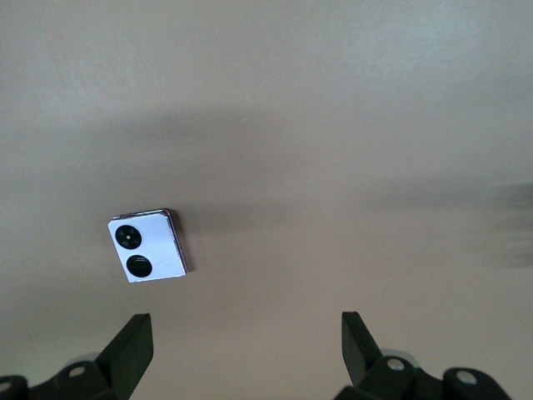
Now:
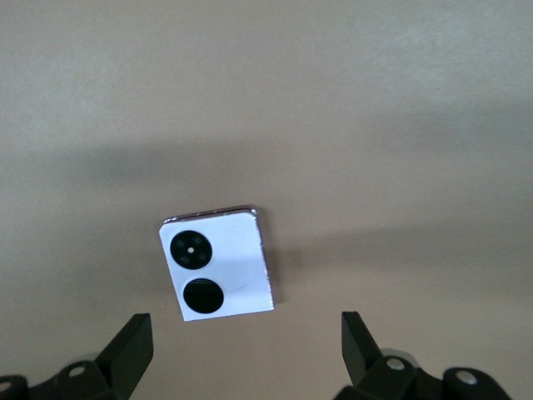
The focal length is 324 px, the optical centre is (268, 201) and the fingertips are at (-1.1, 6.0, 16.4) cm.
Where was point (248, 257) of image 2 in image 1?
[164, 241]
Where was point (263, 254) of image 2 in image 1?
[174, 240]
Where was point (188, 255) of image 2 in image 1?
[127, 240]
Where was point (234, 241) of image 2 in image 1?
[154, 232]
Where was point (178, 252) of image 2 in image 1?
[120, 239]
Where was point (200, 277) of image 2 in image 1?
[135, 254]
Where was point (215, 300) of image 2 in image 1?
[147, 268]
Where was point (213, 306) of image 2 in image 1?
[146, 272]
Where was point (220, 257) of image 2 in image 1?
[146, 242]
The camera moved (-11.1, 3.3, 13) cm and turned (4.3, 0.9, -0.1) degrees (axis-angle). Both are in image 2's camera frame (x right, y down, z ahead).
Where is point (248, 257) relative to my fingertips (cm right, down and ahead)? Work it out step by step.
Match in image 1: (164, 241)
Lens distortion: small
With the camera's turn undone = (164, 241) rotated by (-4.3, -0.9, 0.1) degrees = (157, 266)
Shift in x = 157 - 248 = -91 px
Pixels from centre = 157 - 268 = -111 px
Depth = (focal length * move right - pixels from centre * move ahead) / shift = (324 * (-11.1) - (-111) * 13) / (-91) = (-3596.4 - (-1443)) / (-91) = -2153.4 / (-91) = 23.7 cm
Right of the camera = (x - centre x) * depth / focal length = (248 - 268) * 23.7 / 324 = -1.5 cm
Down from the camera = (y - centre y) * depth / focal length = (257 - 201) * 23.7 / 324 = 4.1 cm
From the fingertips = (right, down, depth) - fingertips = (-1.5, 4.1, 23.7) - (-1.1, 6.0, 16.4) = (-0.4, -1.9, 7.3) cm
Between the fingers? no
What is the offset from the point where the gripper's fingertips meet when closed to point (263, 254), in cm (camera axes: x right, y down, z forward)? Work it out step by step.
Match in image 1: (174, 240)
Lens distortion: small
With the camera's turn undone = (174, 240) rotated by (-4.3, -0.9, 0.1) degrees = (167, 265)
Shift in x = 167 - 263 = -96 px
Pixels from centre = 167 - 268 = -101 px
Depth = (focal length * move right - pixels from centre * move ahead) / shift = (324 * (-11.1) - (-101) * 13) / (-96) = (-3596.4 - (-1313)) / (-96) = -2283.4 / (-96) = 23.8 cm
Right of the camera = (x - centre x) * depth / focal length = (263 - 268) * 23.8 / 324 = -0.4 cm
Down from the camera = (y - centre y) * depth / focal length = (254 - 201) * 23.8 / 324 = 3.9 cm
From the fingertips = (right, down, depth) - fingertips = (-0.4, 3.9, 23.8) - (-1.1, 6.0, 16.4) = (0.7, -2.1, 7.4) cm
Between the fingers? no
